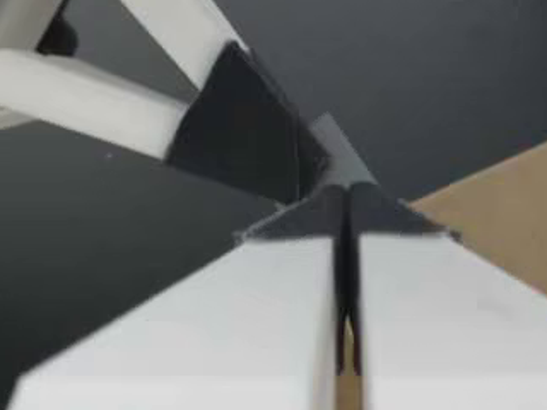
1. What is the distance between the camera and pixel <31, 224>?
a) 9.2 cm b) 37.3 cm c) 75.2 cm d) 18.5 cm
b
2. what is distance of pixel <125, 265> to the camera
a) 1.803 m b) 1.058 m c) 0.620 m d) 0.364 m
d
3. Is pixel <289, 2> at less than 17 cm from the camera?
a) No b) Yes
a
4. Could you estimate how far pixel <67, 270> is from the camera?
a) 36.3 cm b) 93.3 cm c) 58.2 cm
a
